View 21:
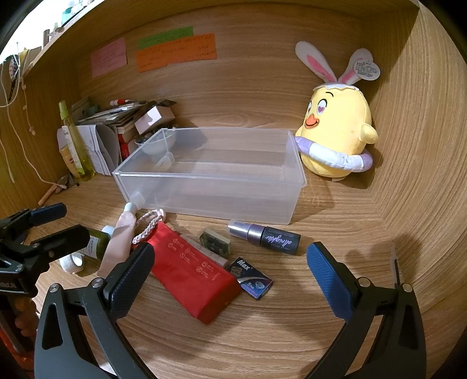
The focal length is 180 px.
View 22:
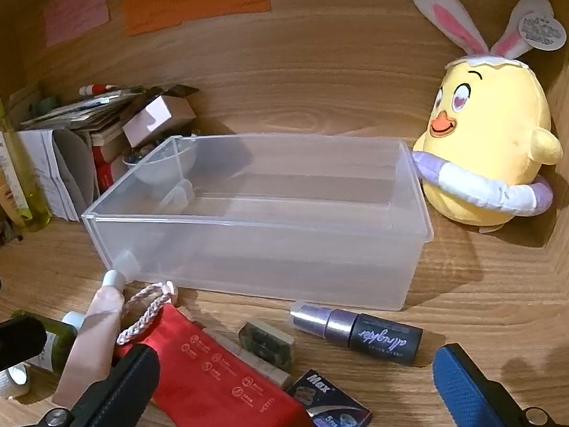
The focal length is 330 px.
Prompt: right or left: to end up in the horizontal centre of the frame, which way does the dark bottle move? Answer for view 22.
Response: left

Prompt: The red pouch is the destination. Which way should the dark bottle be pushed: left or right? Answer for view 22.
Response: left

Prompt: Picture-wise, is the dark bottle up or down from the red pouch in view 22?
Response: up

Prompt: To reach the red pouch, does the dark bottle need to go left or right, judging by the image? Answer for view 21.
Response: left

